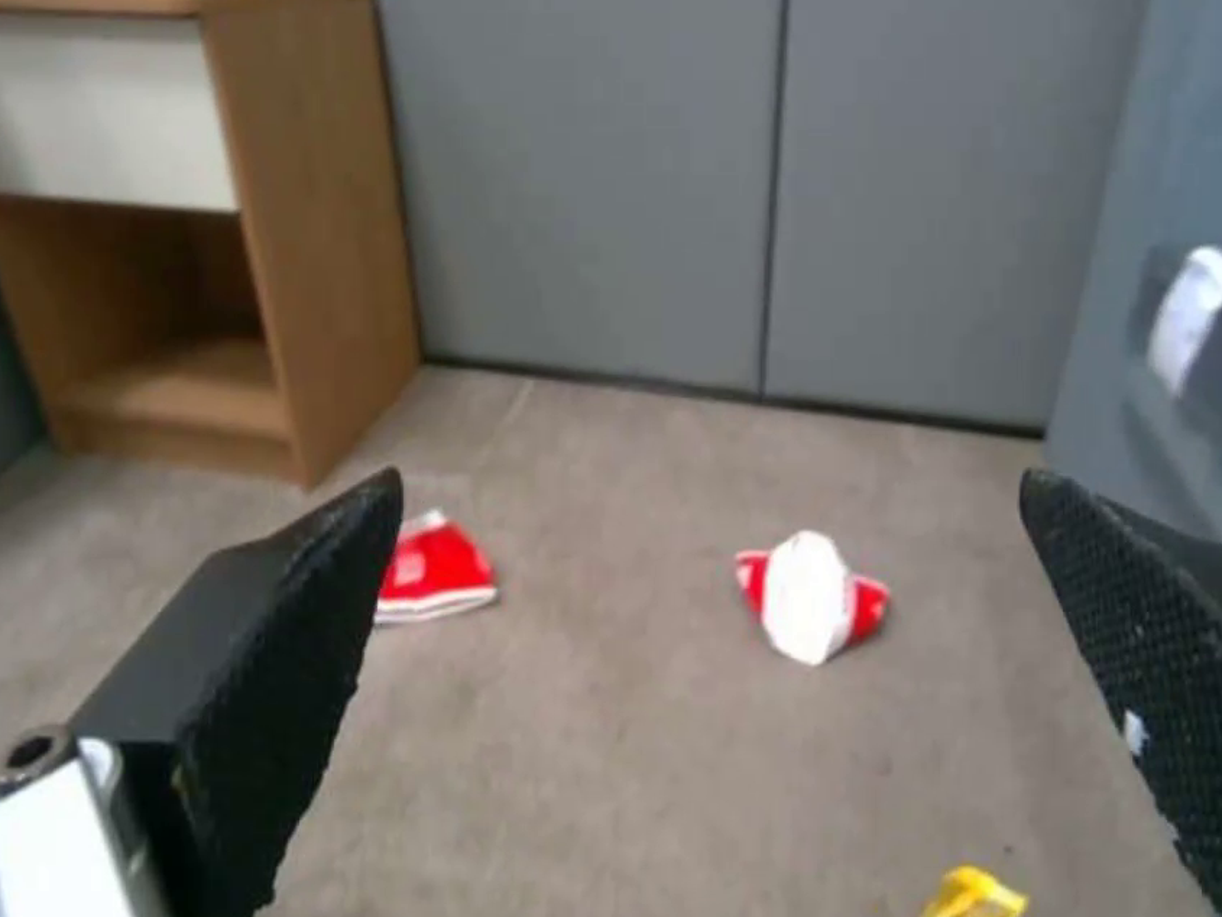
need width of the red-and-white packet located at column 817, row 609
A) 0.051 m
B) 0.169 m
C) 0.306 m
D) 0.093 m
D
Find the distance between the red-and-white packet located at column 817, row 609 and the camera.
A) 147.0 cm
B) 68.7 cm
B
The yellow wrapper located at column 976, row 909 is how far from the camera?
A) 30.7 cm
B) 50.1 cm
B
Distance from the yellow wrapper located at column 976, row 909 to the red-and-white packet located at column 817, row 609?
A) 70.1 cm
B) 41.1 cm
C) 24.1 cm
C
